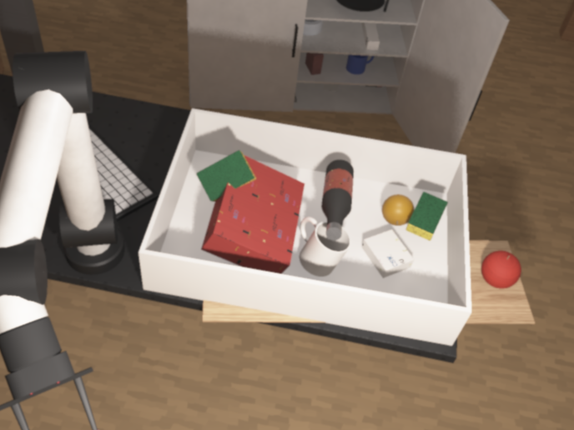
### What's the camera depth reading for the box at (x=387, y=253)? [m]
1.35 metres

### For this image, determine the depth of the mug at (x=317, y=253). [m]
1.27 metres

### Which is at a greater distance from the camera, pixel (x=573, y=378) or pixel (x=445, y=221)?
pixel (x=573, y=378)

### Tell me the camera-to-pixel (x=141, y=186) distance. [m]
1.42 metres

